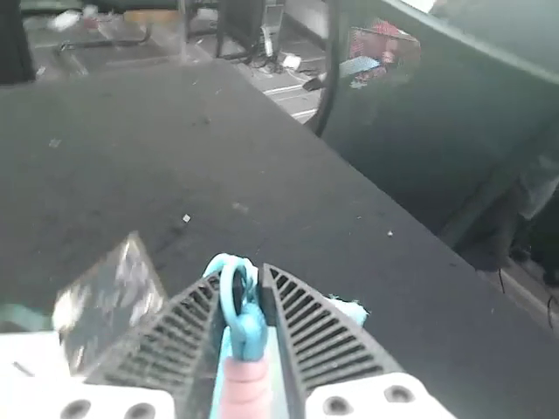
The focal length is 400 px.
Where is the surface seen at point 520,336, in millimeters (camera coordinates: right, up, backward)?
(249, -133, -403)

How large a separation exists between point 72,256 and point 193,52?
68.21 inches

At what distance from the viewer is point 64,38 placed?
1797 mm

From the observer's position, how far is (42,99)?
533 millimetres

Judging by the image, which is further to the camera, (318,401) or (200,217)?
(200,217)

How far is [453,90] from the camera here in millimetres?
604

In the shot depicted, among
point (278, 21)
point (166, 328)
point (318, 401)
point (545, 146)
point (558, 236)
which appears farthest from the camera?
point (278, 21)

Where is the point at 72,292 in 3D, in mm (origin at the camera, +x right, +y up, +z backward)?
(-177, -77, -348)

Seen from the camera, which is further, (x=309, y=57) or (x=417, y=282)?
(x=309, y=57)

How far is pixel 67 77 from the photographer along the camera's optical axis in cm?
57.7

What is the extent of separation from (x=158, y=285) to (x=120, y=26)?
1.973m

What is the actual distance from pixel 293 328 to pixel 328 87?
0.703 m

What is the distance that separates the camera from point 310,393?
7.7cm

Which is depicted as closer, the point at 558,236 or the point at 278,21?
the point at 558,236

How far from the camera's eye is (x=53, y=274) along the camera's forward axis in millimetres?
361

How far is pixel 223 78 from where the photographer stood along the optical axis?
0.651m

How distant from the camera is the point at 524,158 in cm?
58.8

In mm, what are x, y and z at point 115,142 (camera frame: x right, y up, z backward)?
(-200, 78, -499)

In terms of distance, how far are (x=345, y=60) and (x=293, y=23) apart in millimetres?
1664

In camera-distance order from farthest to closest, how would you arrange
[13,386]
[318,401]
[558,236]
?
[558,236], [13,386], [318,401]

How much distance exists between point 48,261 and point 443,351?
380 mm

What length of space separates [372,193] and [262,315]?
420mm

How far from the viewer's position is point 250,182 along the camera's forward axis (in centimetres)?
49.0
